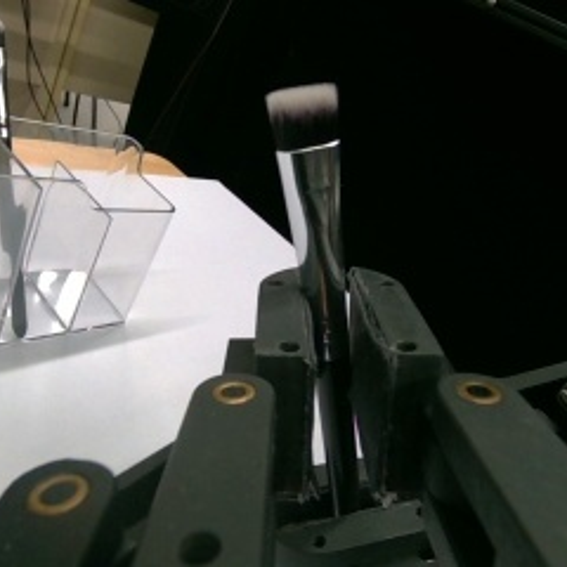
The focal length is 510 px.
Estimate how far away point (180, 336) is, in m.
0.342
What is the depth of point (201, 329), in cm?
36.0
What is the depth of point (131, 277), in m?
0.299
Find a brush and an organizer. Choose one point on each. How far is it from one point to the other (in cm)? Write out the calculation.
Brush: at (301, 105), depth ≈ 7.5 cm
Organizer: at (15, 235), depth ≈ 22.5 cm
Gap in the image plane ≈ 11.8 cm
Depth gap = 22.5 - 7.5 = 15.0 cm
Straight-line distance = √(gap in the image plane² + depth gap²) = √(11.8² + 15.0²) = 19.1 cm
